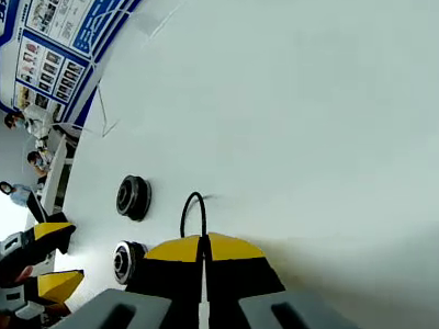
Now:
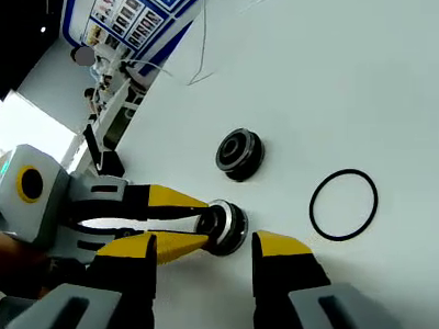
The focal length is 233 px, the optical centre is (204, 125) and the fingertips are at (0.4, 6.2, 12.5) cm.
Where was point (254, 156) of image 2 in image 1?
[141, 197]
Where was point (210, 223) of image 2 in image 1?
[118, 263]
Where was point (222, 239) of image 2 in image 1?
[127, 275]
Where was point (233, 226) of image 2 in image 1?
[134, 262]
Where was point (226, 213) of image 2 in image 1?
[127, 252]
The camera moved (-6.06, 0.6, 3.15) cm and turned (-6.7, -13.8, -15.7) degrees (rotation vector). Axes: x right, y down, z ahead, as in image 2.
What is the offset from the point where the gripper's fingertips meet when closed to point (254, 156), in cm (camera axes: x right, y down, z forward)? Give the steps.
Match in image 1: (141, 197)
Lens distortion: too large to triangulate
Depth by eye ≈ 18.1 cm
Right of the camera = (x - centre x) · depth / focal length = (254 - 204) · 18.1 / 233 = 3.9 cm
Down from the camera = (y - centre y) · depth / focal length = (156 - 125) · 18.1 / 233 = 2.4 cm
From the fingertips = (right, down, depth) - fingertips = (3.9, 2.4, 18.1) - (0.4, 6.2, 12.5) = (3.5, -3.8, 5.6) cm
Between the fingers? no
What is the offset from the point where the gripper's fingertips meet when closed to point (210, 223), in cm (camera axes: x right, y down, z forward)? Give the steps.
Match in image 1: (118, 263)
Lens distortion: too large to triangulate
Depth by eye ≈ 16.0 cm
Right of the camera ≈ 0.4 cm
Down from the camera ≈ 7.1 cm
From the fingertips = (right, down, depth) - fingertips = (0.4, 7.1, 16.0) - (0.4, 6.2, 12.5) = (0.0, 0.9, 3.5) cm
Between the fingers? no
